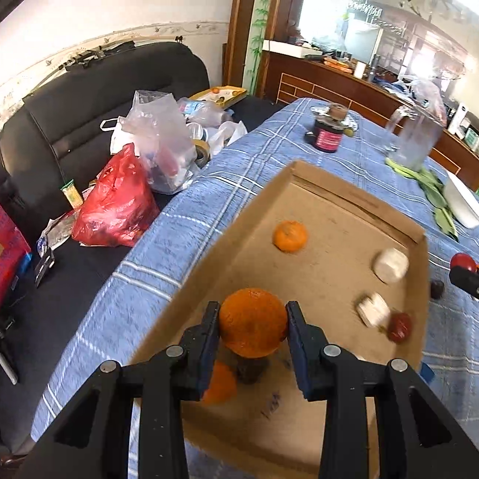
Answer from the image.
How far away from the viewer does the orange fruit @ <253, 316> sit? A rough figure will do. Don't use digits. four inches
Check which of the small orange @ <290, 235> and the red label is farther from the camera. the red label
